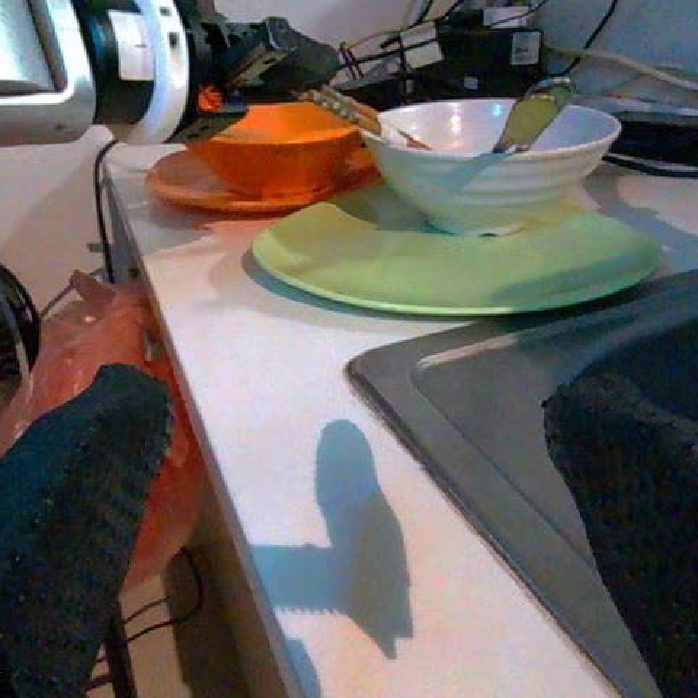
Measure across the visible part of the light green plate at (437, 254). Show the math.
Physical size ~ 21.9 cm
Endpoints: (259, 234), (641, 279)
Size in the image = sqrt((641 - 259)**2 + (279 - 234)**2) = 385 px
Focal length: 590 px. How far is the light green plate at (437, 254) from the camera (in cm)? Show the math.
Depth = focal length * physical size / size in the image = 590 * 21.9 / 385 = 33.6 cm
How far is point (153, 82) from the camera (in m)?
0.239
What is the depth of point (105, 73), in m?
0.225
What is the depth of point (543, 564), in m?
0.160
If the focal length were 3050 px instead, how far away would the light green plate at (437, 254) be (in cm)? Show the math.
Depth = focal length * physical size / size in the image = 3050 * 21.9 / 385 = 173.5 cm
